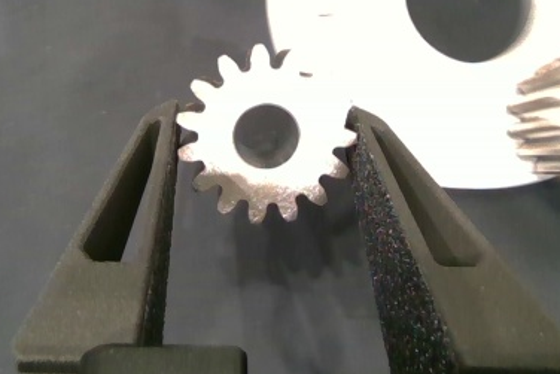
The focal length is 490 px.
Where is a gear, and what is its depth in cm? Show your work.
Position in the image: (276, 109)
Endpoints: (192, 85), (320, 184)
Apparent size = √((320 − 192)² + (184 − 85)²) = 162 px
Actual size ≈ 3.6 cm
Distance from the camera = focal length × actual size / apparent size = 490 × 3.6 / 162 = 10.9 cm
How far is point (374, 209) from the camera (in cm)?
9.7
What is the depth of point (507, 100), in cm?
16.8
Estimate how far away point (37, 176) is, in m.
0.178
